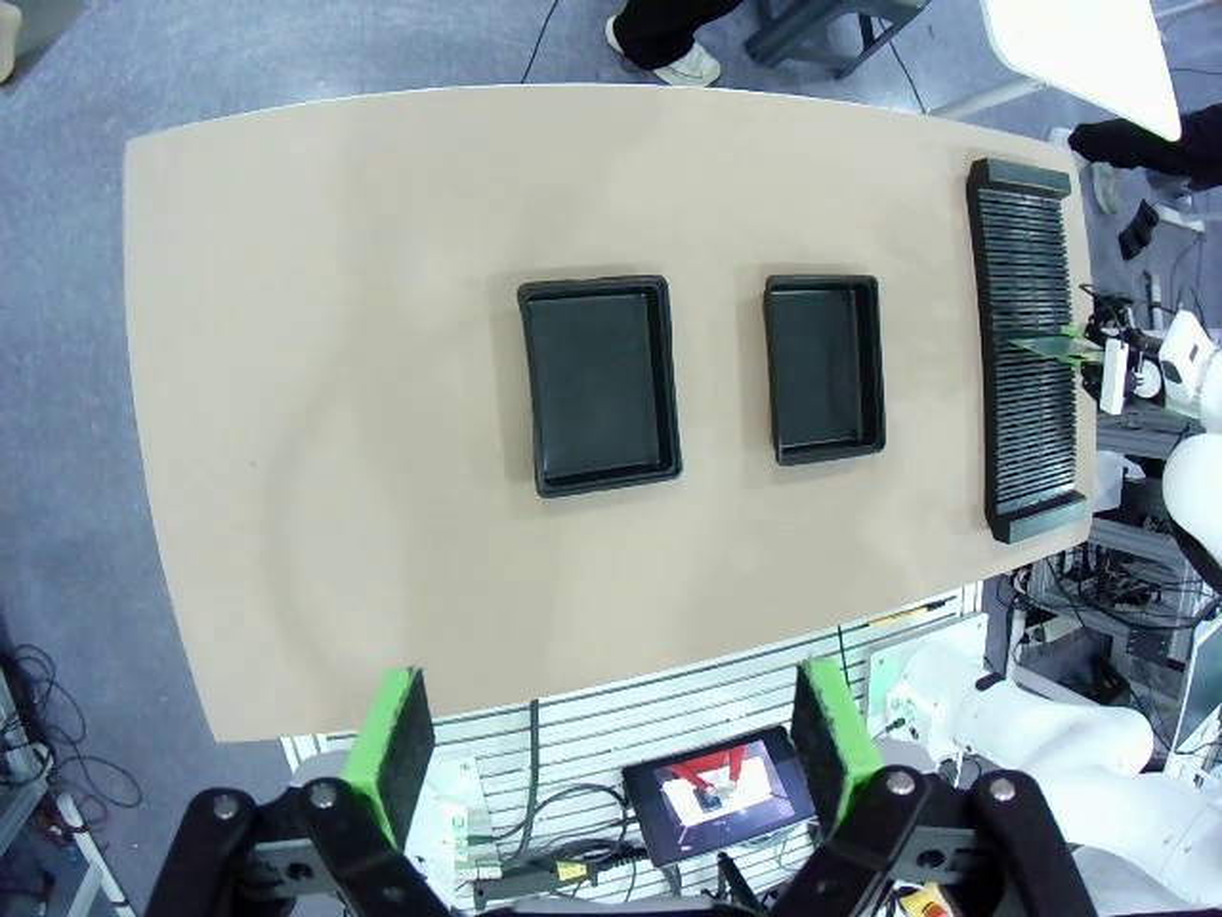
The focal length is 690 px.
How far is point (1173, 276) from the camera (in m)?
2.13
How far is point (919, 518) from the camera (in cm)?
77.3
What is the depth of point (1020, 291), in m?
0.75
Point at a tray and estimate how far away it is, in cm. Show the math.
Pixel: (596, 333)
Edge pixels: (591, 281), (611, 488)
Size in the image = sqrt((611 - 591)^2 + (488 - 281)^2) = 208 px
Actual size: about 18.9 cm
Depth = focal length * actual size / size in the image = 690 * 18.9 / 208 = 62.7 cm
